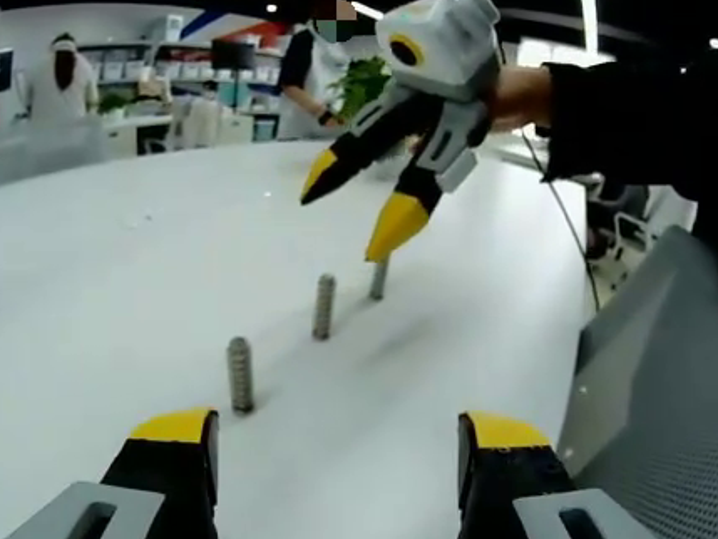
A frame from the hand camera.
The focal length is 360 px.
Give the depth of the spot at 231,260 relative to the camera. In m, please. 0.408 m
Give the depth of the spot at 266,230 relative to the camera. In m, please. 0.510 m
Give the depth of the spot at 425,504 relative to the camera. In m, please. 0.170 m
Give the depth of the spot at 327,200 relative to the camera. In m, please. 0.691 m
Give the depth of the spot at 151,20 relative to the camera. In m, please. 3.146 m
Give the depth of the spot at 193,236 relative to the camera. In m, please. 0.452 m
